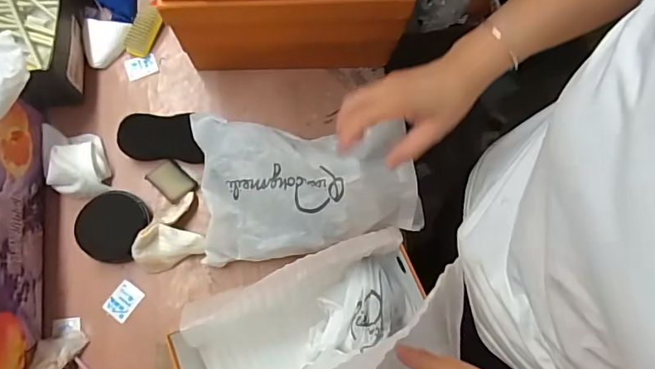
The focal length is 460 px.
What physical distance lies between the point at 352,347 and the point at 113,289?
1.066 ft

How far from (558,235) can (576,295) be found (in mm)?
42

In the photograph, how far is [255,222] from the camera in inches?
22.51

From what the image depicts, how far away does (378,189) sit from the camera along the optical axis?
1.668ft

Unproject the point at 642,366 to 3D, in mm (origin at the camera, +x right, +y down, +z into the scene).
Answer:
(178, 103, 271)

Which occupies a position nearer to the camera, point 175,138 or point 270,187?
point 270,187

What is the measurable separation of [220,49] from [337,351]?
40.3 centimetres

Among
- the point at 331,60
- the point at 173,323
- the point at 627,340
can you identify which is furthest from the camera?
the point at 331,60

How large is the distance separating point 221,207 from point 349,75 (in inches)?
10.86

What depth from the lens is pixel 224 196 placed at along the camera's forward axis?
57.1cm

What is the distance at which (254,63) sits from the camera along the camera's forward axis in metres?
0.668

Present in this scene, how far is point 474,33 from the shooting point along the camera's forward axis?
1.428 ft

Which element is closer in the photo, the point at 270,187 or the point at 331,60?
the point at 270,187

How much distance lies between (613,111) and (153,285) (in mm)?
547

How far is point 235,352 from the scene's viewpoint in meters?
0.550

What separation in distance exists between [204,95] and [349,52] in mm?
222

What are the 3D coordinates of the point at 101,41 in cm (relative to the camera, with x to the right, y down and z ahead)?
(-33.1, -21.0, 66.4)

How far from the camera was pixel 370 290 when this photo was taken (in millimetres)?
543

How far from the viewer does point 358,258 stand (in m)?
0.535

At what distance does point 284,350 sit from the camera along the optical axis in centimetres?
57.7

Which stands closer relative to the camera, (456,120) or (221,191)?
(456,120)

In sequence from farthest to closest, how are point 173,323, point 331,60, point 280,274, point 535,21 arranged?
point 331,60, point 173,323, point 280,274, point 535,21

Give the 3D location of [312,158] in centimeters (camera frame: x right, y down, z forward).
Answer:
(-1.7, -2.9, 51.8)
